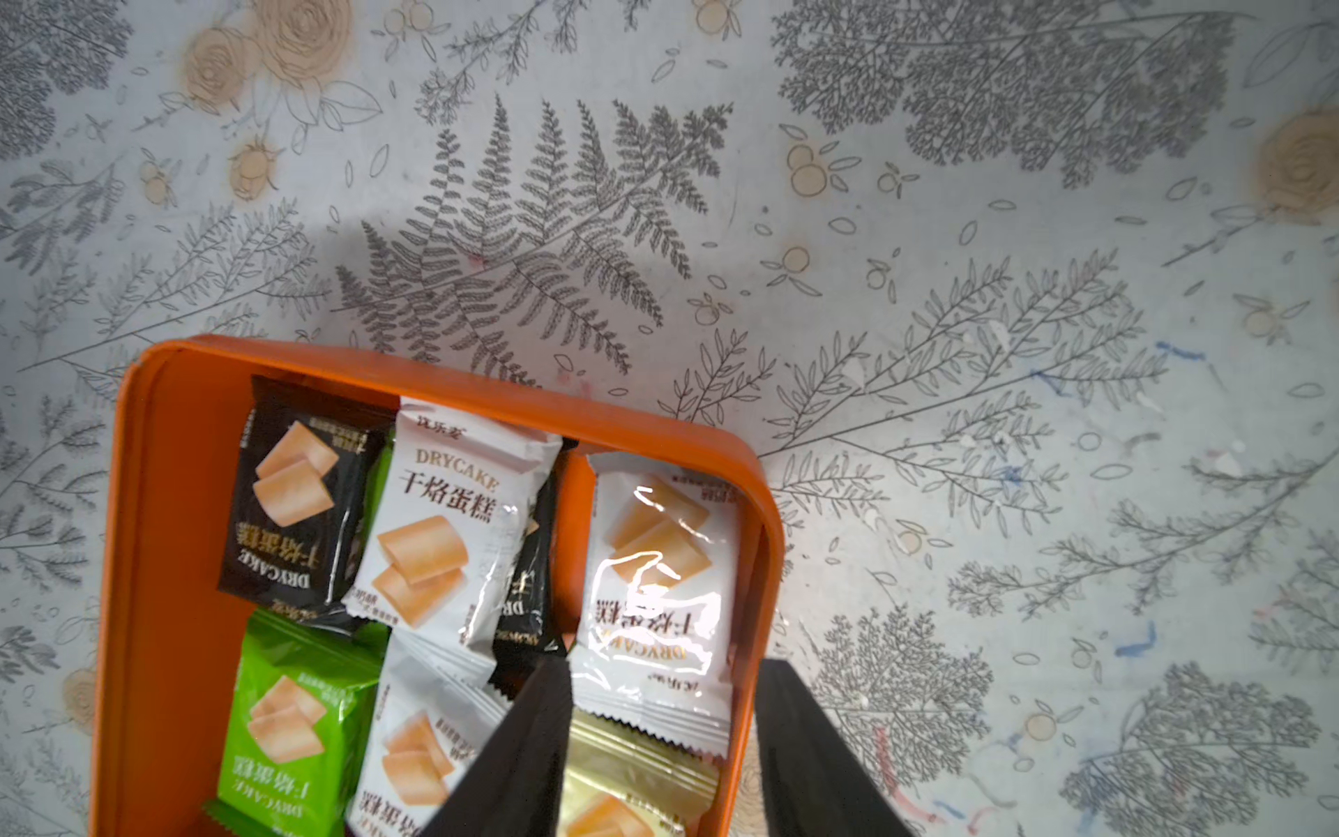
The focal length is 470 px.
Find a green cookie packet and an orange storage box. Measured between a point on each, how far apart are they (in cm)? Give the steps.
Green cookie packet: pixel (304, 692), depth: about 15.5 cm
Orange storage box: pixel (174, 626), depth: about 14.9 cm
Offset in the image plane: about 4.4 cm
Depth offset = 15.5 - 14.9 = 0.6 cm
Distance = sqrt(offset in the image plane^2 + depth offset^2) = sqrt(4.4^2 + 0.6^2) = 4.4 cm
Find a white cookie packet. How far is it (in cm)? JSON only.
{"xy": [434, 722], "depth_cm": 15.0}
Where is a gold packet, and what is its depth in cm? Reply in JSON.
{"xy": [639, 789], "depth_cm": 13.6}
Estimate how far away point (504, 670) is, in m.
0.156
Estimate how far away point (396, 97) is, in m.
0.172
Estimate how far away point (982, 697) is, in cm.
15.8
